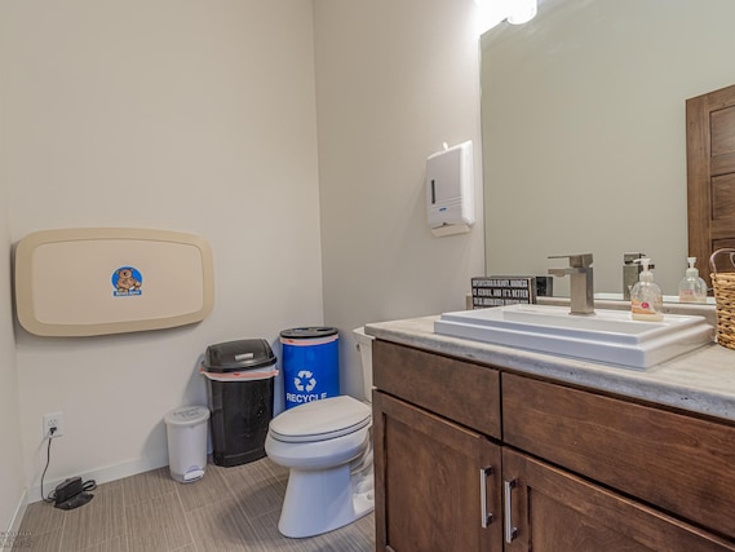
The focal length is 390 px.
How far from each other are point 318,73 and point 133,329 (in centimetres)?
192

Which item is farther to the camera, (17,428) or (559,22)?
(17,428)

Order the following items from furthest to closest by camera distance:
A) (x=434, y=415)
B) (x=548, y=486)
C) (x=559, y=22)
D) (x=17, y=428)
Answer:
(x=17, y=428), (x=559, y=22), (x=434, y=415), (x=548, y=486)

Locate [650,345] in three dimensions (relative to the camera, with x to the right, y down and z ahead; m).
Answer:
(0.49, 0.12, 0.68)

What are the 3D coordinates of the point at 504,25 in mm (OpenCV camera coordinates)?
(515, -944, 1477)

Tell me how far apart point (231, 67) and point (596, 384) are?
2487mm

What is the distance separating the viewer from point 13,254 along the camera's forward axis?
5.83 ft

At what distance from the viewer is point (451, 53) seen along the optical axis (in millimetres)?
1667

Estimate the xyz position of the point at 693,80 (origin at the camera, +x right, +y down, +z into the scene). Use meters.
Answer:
(0.86, -0.52, 1.04)

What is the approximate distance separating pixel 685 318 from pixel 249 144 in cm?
226

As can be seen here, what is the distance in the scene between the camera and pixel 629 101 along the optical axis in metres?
1.17

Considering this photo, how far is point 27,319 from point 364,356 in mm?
1533

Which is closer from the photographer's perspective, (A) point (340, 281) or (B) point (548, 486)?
(B) point (548, 486)

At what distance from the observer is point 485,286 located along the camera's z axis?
1463 millimetres

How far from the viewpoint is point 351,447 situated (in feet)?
5.03

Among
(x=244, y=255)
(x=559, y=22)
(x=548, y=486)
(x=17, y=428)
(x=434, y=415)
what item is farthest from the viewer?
(x=244, y=255)

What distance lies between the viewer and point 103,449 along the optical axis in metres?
1.99

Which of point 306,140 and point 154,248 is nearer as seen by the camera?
point 154,248

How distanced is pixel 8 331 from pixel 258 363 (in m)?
1.08

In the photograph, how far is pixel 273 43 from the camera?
2.47 metres

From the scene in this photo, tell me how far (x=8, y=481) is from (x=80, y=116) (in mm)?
1633

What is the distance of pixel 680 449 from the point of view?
1.90 ft

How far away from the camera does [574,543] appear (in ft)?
2.35
